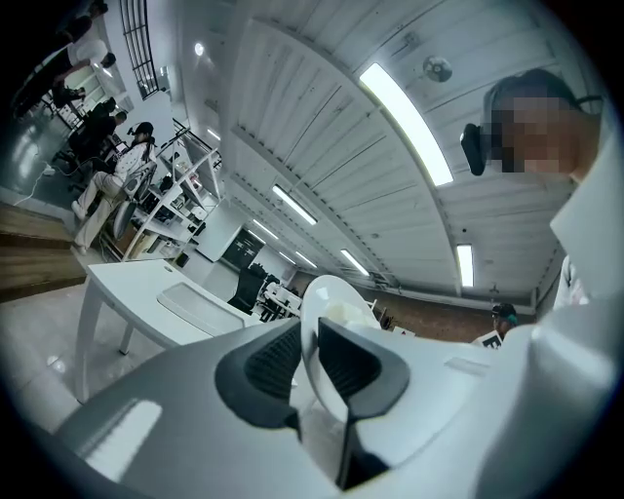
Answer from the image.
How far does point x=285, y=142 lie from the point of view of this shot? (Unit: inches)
81 in.
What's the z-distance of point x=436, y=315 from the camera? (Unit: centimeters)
269 cm.
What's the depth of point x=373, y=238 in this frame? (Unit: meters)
2.98 m.
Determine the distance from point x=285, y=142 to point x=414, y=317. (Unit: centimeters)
474 cm.
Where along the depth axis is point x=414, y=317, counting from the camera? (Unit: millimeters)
3078 mm.
